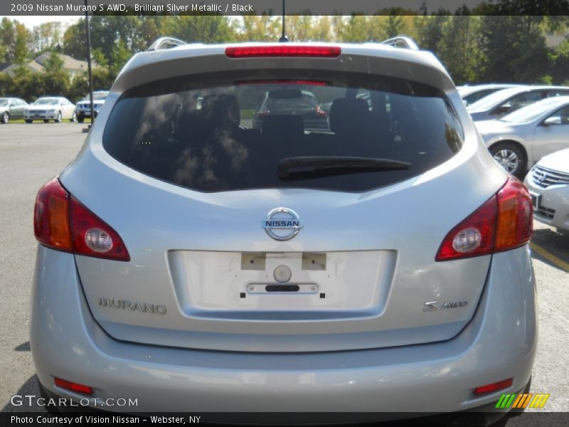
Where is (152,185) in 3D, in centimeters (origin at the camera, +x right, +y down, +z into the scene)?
(-50, -11, 251)

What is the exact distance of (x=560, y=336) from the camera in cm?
473

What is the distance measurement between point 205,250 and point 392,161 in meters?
0.79

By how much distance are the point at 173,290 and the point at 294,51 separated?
111 centimetres

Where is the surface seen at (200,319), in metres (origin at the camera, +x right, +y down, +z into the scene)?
(-0.31, 0.38, 2.42)

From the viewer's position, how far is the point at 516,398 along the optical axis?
8.66 feet

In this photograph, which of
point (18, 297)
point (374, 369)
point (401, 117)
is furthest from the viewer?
point (18, 297)

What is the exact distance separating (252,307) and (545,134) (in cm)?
1178

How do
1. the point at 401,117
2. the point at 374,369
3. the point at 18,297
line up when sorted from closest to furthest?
the point at 374,369 < the point at 401,117 < the point at 18,297

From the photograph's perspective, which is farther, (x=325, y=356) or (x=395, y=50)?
(x=395, y=50)

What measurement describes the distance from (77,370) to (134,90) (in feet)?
3.87

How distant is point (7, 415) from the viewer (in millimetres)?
3529

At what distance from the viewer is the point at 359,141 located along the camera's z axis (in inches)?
105

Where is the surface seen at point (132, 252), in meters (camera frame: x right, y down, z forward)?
(-0.56, 0.14, 2.46)

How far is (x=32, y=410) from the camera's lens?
3.59 meters

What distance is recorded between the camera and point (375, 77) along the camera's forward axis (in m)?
2.80

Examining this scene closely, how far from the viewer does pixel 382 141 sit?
2.67 meters

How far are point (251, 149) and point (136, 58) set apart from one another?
2.64 ft

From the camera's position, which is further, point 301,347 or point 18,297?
point 18,297

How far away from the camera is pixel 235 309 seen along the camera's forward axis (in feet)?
7.99

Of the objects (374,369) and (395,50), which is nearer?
(374,369)

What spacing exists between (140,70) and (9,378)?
217 centimetres

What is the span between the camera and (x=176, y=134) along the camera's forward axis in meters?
2.66
